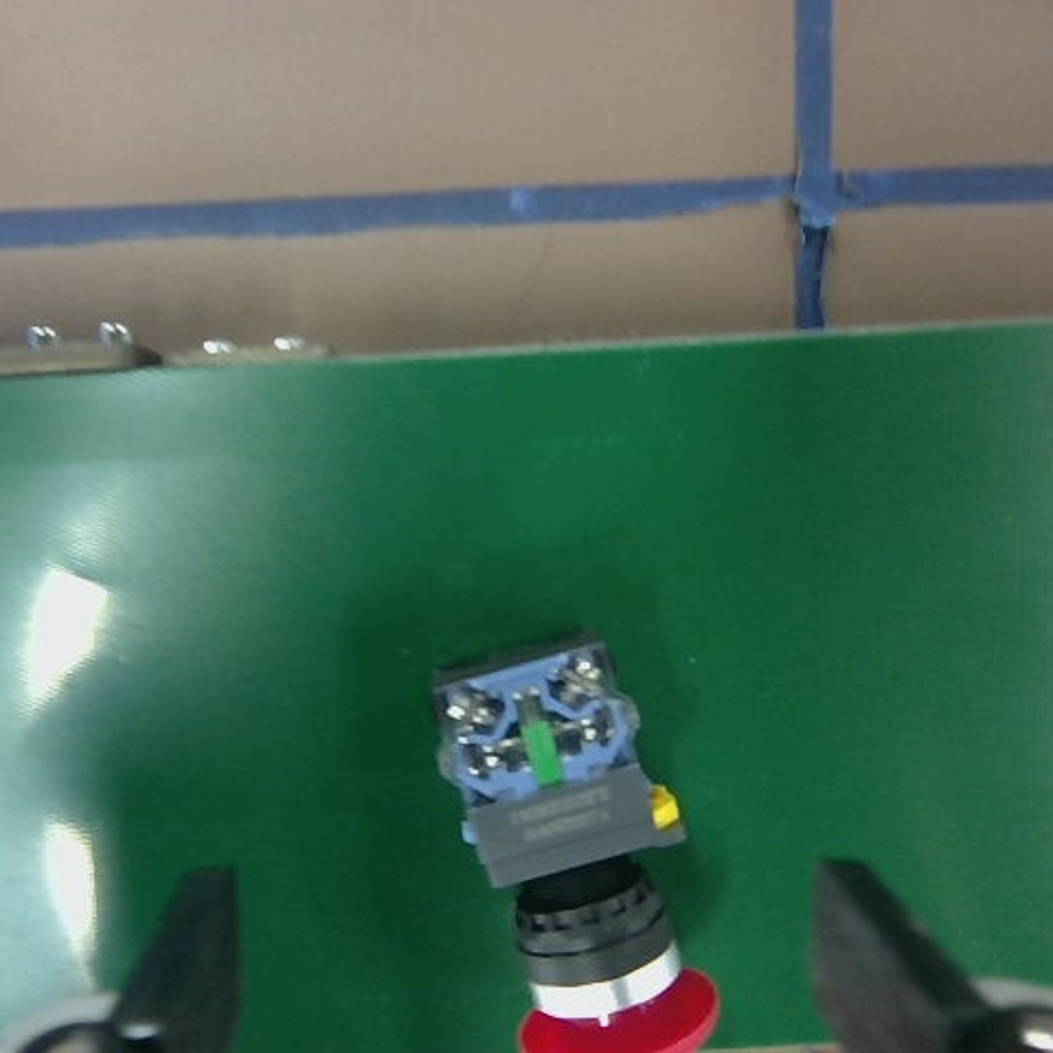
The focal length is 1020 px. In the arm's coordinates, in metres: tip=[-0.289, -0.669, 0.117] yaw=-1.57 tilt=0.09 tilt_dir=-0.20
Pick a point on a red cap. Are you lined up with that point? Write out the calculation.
Red cap: pixel (678, 1018)
Going straight down, the gripper lands at: (497, 808)
Error right in the picture ≈ 0.036 m
Error up in the picture ≈ -0.044 m
Picture right, in the arm's axes = (cos(yaw), sin(yaw)) = (cos(-1.57), sin(-1.57)) = (0.001, -1.000)
Picture up, in the arm's axes = (-sin(yaw), cos(yaw)) = (1.000, 0.001)
Move = error right × picture right + error up × picture up = 0.036 × (0.001, -1.000) + (-0.044) × (1.000, 0.001) = (-0.044, -0.036) m
Target = tip + move = (-0.289, -0.669) + (-0.044, -0.036) = (-0.333, -0.705) m
Distance to move = √((-0.044)² + (-0.036)²) = 0.057 m
Lined up (within 0.02 m)? 0.057 ≥ 0.02, so no
